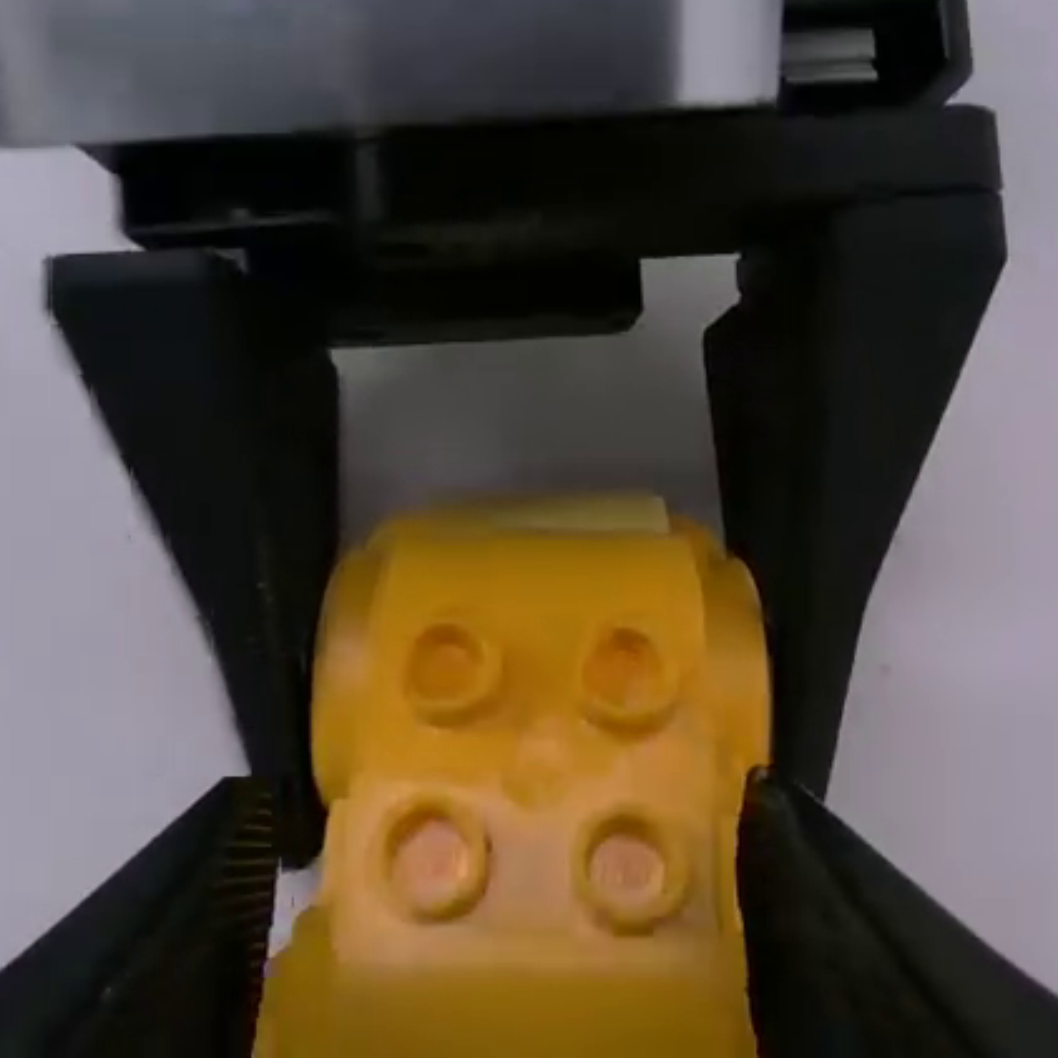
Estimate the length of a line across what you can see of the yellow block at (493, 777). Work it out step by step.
True size: about 4.0 cm
Edges: (317, 777), (745, 777)
Size in pixels = 745 - 317 = 428 px
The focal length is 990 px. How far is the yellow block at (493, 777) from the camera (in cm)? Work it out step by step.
Distance = focal length * true size / size in pixels = 990 * 4.0 / 428 = 9.3 cm
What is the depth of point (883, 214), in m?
0.098
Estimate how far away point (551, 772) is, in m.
0.086
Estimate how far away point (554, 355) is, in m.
0.182
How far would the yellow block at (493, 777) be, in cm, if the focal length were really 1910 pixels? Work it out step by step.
Distance = focal length * true size / size in pixels = 1910 * 4.0 / 428 = 17.9 cm
